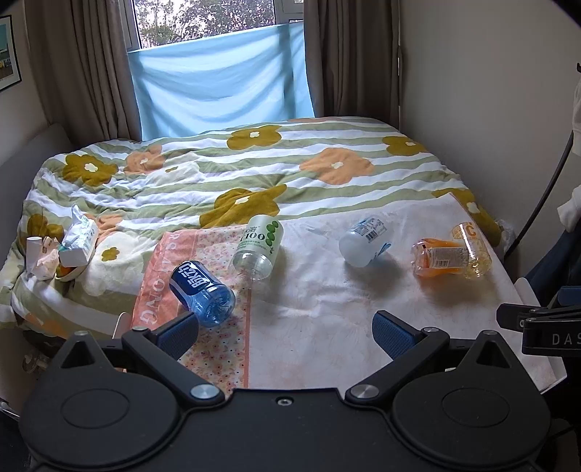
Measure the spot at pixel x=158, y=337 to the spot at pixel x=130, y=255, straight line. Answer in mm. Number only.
738
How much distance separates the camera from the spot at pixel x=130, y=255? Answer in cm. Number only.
71.3
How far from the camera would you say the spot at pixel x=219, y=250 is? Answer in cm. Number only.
45.7
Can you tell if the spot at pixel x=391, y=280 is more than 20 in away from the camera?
no
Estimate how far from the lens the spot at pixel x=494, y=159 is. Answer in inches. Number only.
28.9
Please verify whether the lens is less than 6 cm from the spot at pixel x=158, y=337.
no
